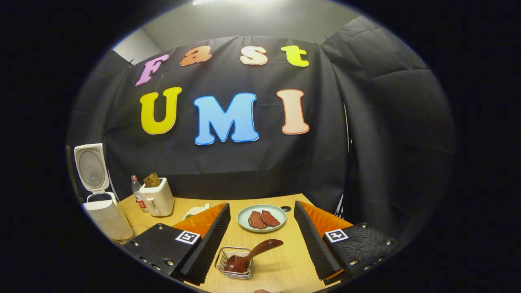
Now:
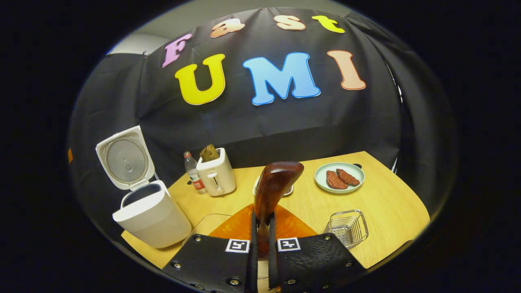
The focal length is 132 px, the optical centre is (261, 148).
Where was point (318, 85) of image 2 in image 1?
[258, 129]
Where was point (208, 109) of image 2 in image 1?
[159, 139]
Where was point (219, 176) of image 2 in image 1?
[156, 200]
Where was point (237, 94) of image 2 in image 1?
[185, 130]
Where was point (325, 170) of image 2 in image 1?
[250, 210]
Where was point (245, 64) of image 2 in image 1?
[196, 102]
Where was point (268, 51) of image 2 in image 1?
[220, 89]
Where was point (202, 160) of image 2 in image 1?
[145, 185]
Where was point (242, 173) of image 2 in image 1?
[181, 202]
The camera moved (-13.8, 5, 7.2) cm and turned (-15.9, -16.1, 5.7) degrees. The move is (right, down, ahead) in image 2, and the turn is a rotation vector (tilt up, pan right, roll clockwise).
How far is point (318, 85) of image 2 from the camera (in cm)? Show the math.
Match in image 1: (258, 129)
Lens distortion: too large to triangulate
Estimated depth: about 52.8 cm
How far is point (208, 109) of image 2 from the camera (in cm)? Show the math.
Match in image 1: (159, 139)
Lens distortion: too large to triangulate
Estimated depth: about 63.6 cm
